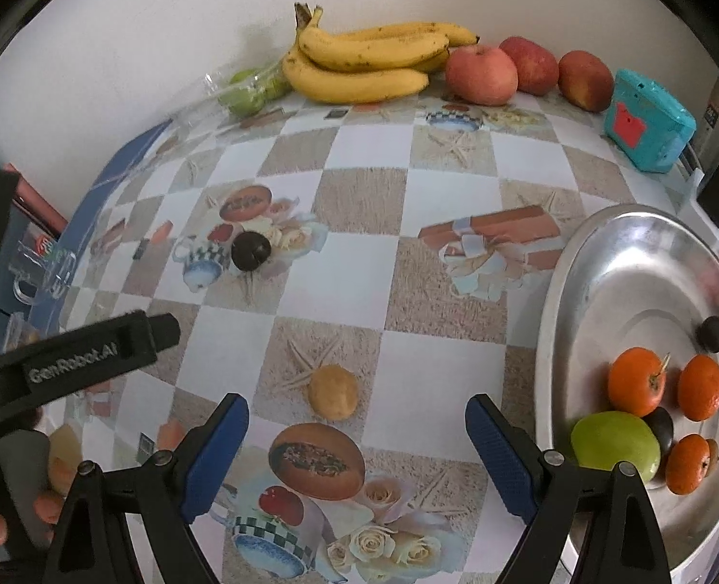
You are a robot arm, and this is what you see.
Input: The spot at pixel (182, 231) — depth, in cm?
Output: The spot at pixel (182, 231) is at a depth of 23.4 centimeters.
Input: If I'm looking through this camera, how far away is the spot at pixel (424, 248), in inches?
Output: From the lens, the spot at pixel (424, 248) is about 6.7 inches away.
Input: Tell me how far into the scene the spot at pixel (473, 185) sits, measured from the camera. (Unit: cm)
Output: From the viewpoint of this photo, the spot at pixel (473, 185) is 18.4 centimeters away.
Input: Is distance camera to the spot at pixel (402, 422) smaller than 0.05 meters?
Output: Nope
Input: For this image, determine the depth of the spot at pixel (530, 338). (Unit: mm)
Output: The spot at pixel (530, 338) is at a depth of 136 millimeters.
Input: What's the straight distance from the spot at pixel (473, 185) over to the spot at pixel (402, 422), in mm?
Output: The 3D distance between the spot at pixel (473, 185) and the spot at pixel (402, 422) comes to 158 millimeters.
